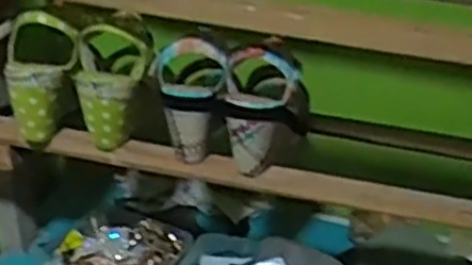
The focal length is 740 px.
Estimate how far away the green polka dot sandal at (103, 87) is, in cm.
83.9
